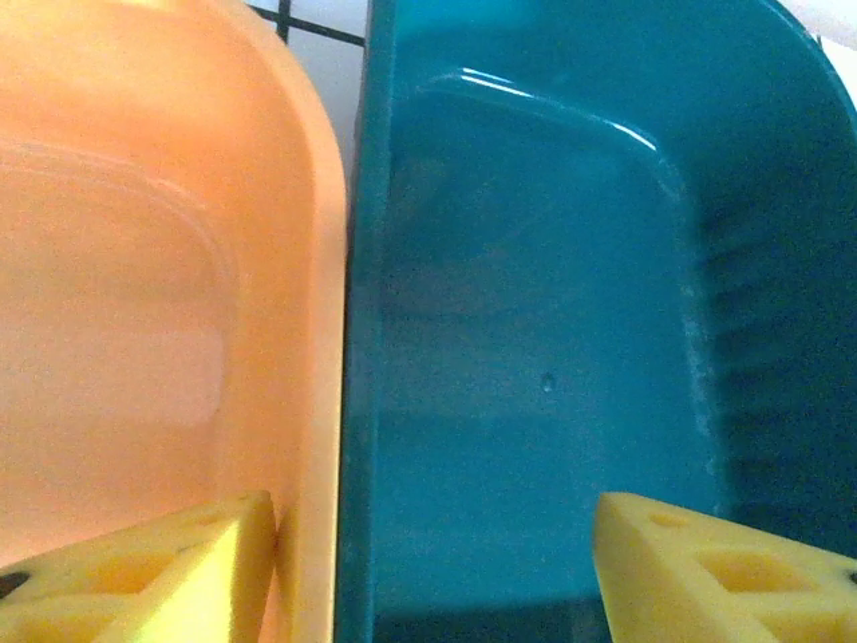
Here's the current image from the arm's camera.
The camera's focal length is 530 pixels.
The teal tray at [536, 335] is located 3.9 inches from the end effector's fingertips.
To bring the tool in line with the orange tray at [315, 268], nudge it left.
Counting only the direction the gripper points, the orange tray at [315, 268] is ahead of the jaw tips by 0.6 inches.
For the fingers to point right at the orange tray at [315, 268], the wrist-cam view says move up.
